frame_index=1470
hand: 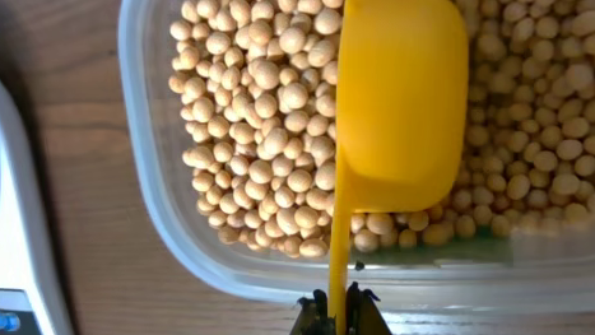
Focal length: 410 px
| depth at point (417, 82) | 9.6 centimetres. |
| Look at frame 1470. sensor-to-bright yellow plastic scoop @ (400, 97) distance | 9.7 centimetres. |
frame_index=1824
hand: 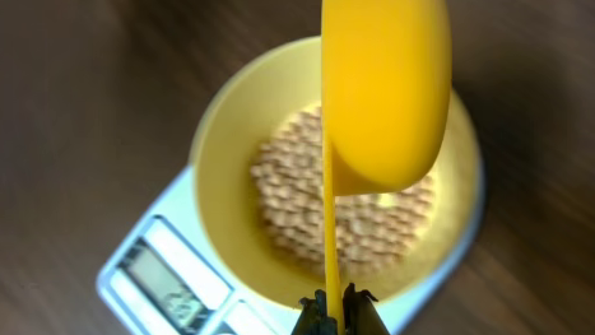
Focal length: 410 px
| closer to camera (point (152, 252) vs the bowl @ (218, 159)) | The bowl @ (218, 159). |
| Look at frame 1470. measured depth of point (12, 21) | 26.8 centimetres. |
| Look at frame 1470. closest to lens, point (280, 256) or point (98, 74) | Point (280, 256). |
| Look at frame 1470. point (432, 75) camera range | 9.6 centimetres. |
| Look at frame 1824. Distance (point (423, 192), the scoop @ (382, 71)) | 10.5 centimetres. |
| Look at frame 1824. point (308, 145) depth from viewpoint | 21.1 centimetres. |
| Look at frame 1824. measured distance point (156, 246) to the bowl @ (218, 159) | 8.8 centimetres. |
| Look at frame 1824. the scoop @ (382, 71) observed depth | 9.7 centimetres. |
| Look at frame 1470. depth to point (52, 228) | 27.6 centimetres. |
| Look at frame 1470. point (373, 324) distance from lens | 7.5 centimetres. |
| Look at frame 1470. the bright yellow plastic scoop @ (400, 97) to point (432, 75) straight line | 0.9 centimetres. |
